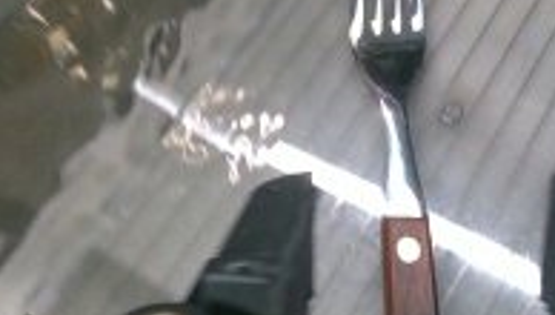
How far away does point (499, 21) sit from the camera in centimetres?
19.9

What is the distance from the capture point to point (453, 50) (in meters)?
0.20

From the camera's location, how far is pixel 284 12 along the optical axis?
215 mm

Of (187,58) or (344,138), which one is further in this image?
(187,58)

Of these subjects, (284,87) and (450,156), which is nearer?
(450,156)

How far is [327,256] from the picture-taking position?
178mm

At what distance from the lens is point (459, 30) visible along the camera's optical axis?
7.90 inches

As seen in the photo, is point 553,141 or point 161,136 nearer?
point 553,141

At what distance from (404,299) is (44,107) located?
116mm

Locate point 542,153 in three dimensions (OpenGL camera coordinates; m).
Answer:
(0.080, 0.001, -0.178)

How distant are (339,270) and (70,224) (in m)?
0.08

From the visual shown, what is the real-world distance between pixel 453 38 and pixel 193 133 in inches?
3.53

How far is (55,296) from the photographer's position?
190mm

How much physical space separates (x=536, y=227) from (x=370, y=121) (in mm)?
59

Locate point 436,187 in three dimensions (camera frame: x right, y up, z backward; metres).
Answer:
(0.047, -0.009, -0.180)

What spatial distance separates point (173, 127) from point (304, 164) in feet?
0.15

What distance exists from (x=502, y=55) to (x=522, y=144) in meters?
0.03

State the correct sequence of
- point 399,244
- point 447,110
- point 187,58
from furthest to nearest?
point 187,58 → point 447,110 → point 399,244

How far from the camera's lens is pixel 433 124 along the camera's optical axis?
0.618 feet

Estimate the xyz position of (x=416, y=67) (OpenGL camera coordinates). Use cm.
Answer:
(4.4, 2.8, -19.3)

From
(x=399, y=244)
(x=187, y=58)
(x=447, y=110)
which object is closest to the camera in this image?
(x=399, y=244)

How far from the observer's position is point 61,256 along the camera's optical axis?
19.5 cm

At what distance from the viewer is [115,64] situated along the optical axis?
0.680 feet
